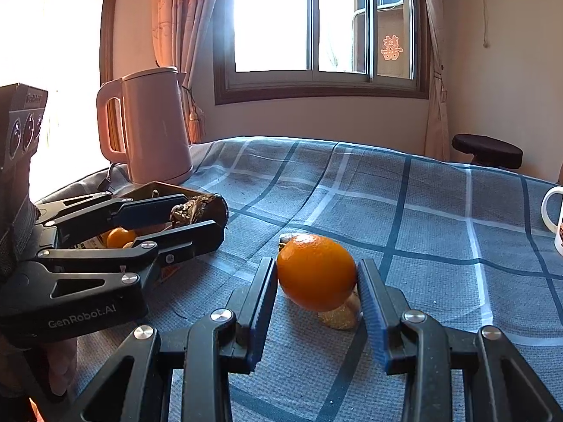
Width across the big orange near (315,269), please. Use cm.
=> 3.8 cm
Give the 3D distance separating the big orange near (315,269) and the pink kettle near (155,135). Use cm.
=> 45.5 cm
